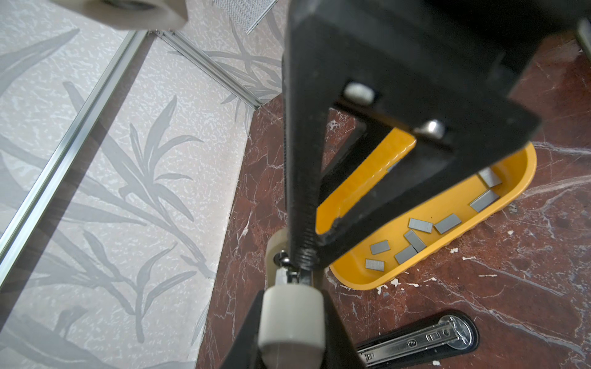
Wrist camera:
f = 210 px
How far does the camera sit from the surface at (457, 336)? Around 20.2 cm
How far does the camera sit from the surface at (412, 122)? Around 5.4 cm
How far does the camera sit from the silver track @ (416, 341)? Around 22.5 cm
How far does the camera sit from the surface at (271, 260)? Around 9.1 cm
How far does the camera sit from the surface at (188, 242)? Around 59.0 cm
